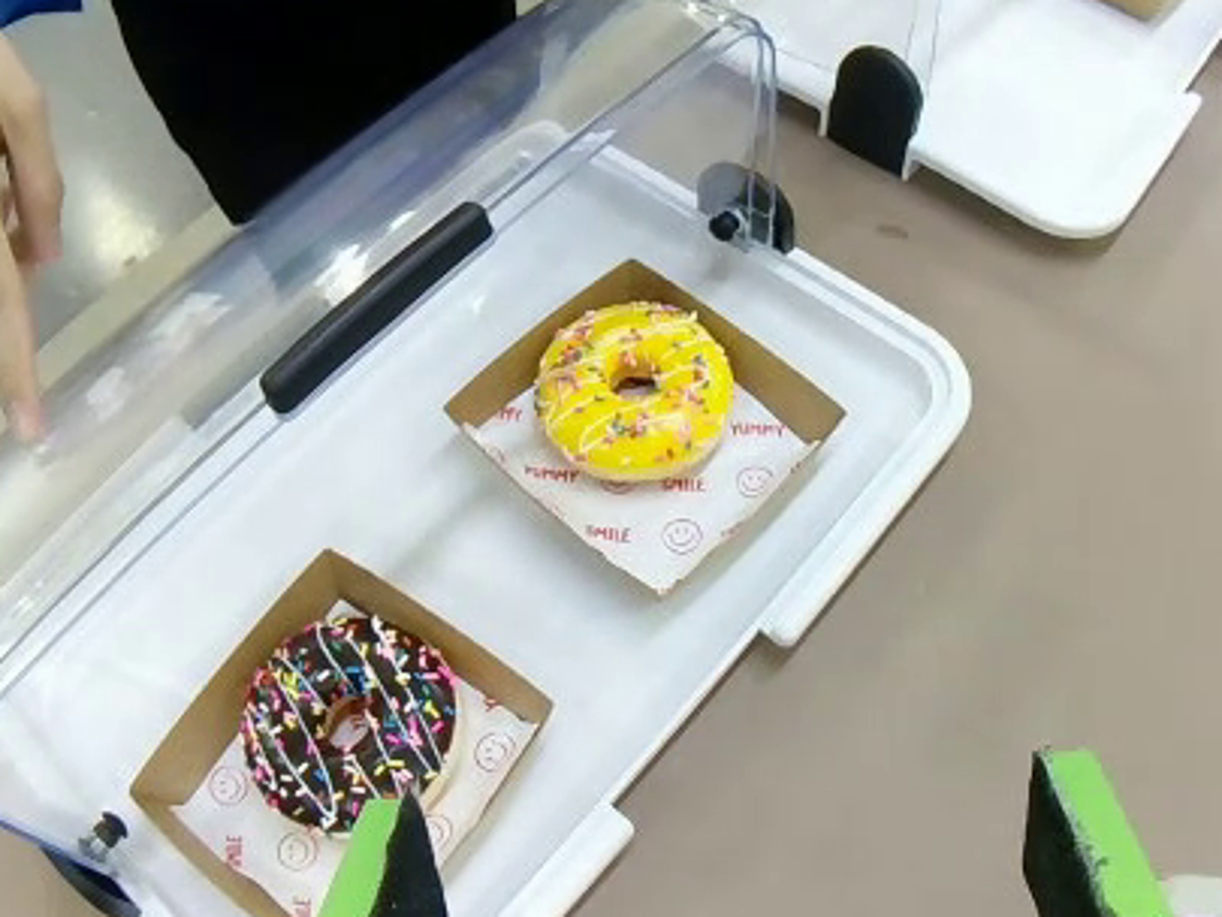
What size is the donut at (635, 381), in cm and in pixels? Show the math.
Actual size ≈ 9.0 cm
Opposite edges: (538, 392), (731, 392)
Size in the image = 731 - 538 = 193 px
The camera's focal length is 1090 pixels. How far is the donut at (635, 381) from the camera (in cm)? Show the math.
Distance = focal length * actual size / size in the image = 1090 * 9.0 / 193 = 50.8 cm
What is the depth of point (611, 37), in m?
0.410
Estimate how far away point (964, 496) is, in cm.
52.1
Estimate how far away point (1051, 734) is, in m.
0.461
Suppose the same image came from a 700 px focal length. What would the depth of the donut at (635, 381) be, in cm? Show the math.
Distance = focal length * actual size / size in the image = 700 * 9.0 / 193 = 32.6 cm
